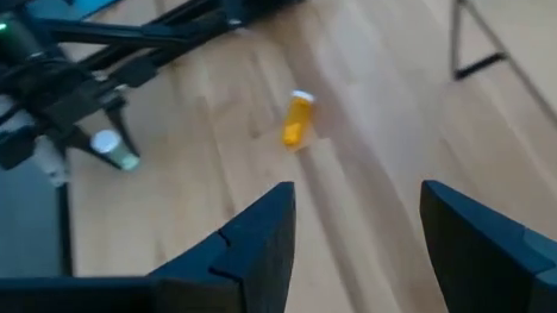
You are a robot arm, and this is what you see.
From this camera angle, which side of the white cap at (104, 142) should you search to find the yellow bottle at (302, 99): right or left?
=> right
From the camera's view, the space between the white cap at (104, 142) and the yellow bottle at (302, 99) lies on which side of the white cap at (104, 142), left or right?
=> right
